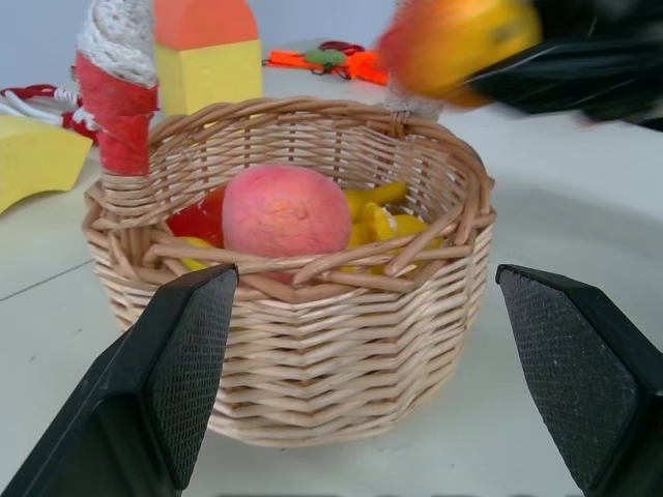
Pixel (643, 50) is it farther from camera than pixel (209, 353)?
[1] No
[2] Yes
2
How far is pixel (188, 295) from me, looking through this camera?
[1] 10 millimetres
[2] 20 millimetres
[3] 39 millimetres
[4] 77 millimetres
4
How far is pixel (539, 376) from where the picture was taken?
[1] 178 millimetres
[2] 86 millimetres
2
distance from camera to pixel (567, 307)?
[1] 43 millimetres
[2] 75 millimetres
2
